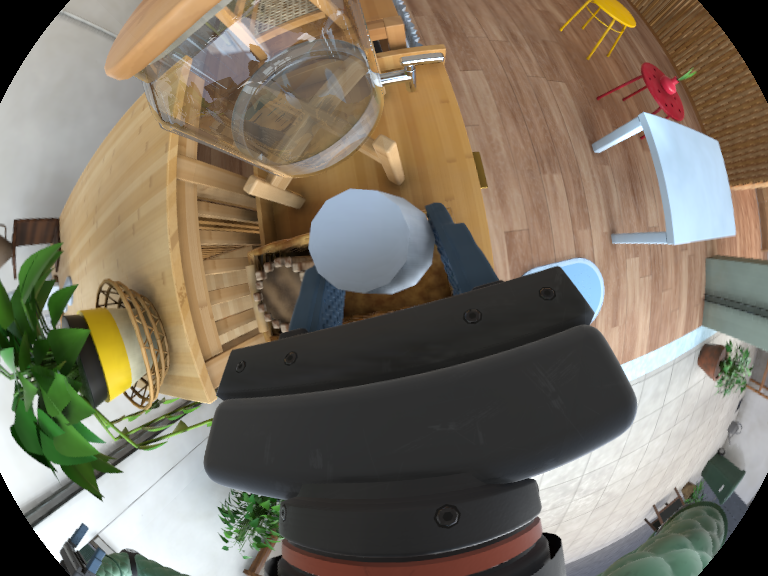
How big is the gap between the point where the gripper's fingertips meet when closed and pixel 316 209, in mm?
316

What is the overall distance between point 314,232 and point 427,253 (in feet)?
0.178

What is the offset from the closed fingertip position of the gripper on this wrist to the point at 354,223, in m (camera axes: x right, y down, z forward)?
(-0.010, 0.012, -0.070)

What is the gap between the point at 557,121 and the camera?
0.950 meters

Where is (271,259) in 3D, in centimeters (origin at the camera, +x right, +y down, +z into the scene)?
(-18.8, -4.8, 40.0)

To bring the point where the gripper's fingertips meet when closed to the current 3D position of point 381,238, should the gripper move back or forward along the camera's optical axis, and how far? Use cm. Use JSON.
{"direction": "back", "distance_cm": 7.1}

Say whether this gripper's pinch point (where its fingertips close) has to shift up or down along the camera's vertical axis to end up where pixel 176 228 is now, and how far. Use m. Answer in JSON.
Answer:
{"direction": "up", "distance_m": 0.040}

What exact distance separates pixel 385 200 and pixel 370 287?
1.09 inches

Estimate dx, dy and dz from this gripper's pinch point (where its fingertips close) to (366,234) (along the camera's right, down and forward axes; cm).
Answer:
(-0.6, 1.6, -7.0)

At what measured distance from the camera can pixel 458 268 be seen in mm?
92

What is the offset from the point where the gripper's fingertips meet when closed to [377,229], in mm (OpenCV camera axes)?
(-2, 14, -71)

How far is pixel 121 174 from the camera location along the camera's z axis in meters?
0.231

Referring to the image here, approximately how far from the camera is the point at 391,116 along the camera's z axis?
0.381 meters

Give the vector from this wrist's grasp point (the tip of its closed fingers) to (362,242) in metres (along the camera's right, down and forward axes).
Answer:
(-0.007, 0.018, -0.070)

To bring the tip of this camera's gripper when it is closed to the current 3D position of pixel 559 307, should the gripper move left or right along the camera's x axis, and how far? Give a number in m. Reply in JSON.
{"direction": "right", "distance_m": 0.042}

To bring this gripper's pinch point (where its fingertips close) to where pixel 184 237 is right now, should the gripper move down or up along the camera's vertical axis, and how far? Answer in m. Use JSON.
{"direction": "up", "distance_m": 0.033}

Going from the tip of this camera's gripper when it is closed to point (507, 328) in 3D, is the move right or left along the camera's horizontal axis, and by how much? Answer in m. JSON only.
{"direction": "right", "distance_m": 0.028}

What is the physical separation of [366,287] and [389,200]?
0.028m

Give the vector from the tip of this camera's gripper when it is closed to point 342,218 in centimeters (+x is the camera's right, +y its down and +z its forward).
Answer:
(-1.4, 1.0, -7.0)

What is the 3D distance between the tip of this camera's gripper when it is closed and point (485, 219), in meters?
0.299
